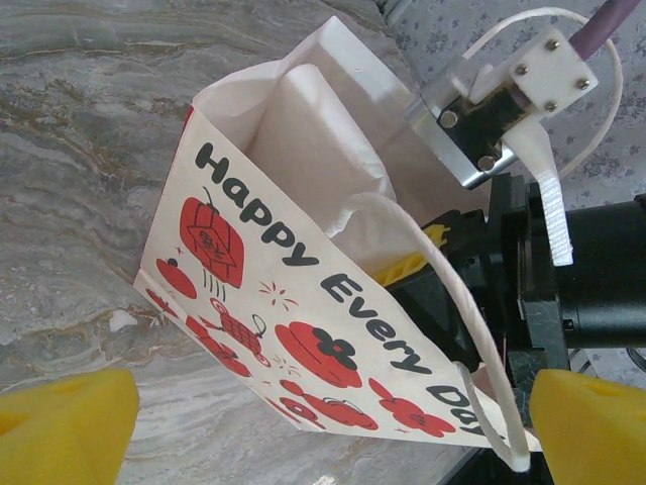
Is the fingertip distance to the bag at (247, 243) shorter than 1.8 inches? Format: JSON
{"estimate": false}
